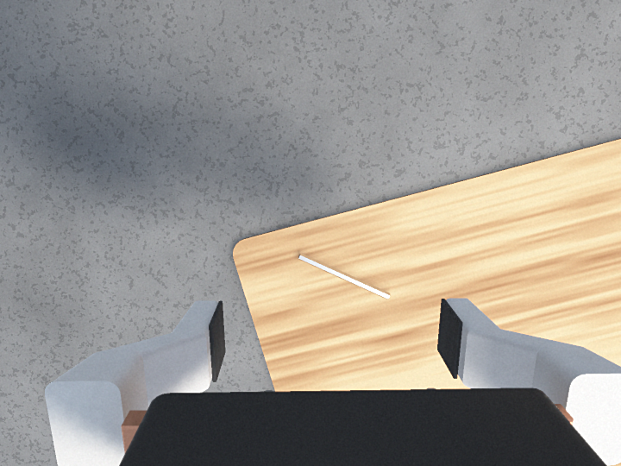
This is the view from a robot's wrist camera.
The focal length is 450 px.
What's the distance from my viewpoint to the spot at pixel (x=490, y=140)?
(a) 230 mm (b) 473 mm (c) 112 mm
(a) 230 mm
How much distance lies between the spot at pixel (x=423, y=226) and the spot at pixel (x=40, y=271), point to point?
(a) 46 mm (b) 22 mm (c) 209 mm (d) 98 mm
(c) 209 mm
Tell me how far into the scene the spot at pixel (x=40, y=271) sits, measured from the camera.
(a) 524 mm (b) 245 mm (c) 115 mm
(b) 245 mm
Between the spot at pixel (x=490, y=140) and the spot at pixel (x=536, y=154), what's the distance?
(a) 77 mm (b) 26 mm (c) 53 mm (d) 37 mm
(b) 26 mm
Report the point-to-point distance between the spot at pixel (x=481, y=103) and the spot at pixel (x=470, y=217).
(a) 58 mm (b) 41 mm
(a) 58 mm
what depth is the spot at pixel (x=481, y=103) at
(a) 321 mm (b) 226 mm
(b) 226 mm
